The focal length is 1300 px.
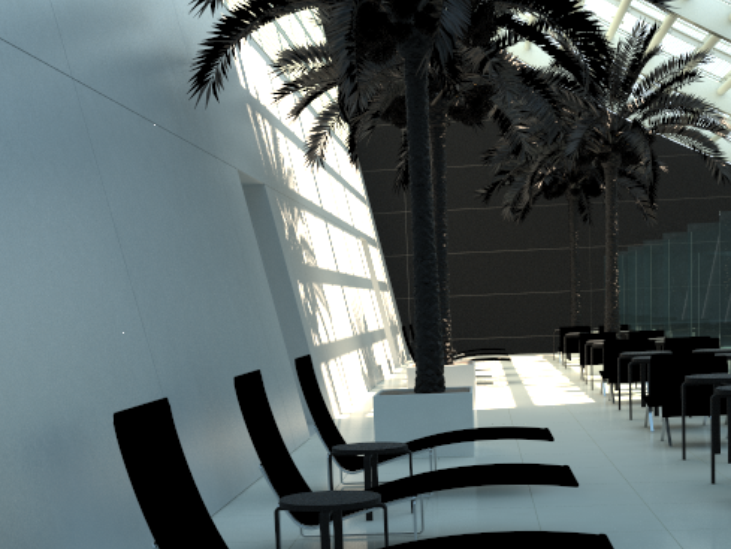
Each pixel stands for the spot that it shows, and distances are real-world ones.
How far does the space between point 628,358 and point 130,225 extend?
950 cm

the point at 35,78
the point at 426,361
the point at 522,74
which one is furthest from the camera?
the point at 522,74

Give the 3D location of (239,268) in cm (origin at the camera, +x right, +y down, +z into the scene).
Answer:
(-133, -5, 1403)

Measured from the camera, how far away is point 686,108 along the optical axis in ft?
87.0

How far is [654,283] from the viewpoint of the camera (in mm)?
26830

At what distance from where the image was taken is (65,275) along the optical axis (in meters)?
7.96

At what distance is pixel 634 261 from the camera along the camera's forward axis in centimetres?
2967

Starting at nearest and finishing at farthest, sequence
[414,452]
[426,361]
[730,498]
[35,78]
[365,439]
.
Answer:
[35,78] < [730,498] < [414,452] < [426,361] < [365,439]

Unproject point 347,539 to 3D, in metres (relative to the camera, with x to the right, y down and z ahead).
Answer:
(-0.12, 1.76, 8.56)

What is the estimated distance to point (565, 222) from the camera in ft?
125

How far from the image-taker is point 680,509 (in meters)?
9.20

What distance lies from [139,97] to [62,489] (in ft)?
17.7

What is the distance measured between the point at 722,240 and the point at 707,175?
20.0 m

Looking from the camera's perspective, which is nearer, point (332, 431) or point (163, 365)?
point (163, 365)

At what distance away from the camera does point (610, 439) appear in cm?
1408

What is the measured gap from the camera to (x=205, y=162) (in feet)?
45.2

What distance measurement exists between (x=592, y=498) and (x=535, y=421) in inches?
265

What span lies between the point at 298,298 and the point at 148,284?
8.00 metres

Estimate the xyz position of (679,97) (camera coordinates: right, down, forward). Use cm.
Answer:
(620, -342, 2651)

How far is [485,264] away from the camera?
38.1 metres

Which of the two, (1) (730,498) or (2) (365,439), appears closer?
(1) (730,498)

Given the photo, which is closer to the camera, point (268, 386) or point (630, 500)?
point (630, 500)

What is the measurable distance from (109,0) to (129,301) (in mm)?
3330
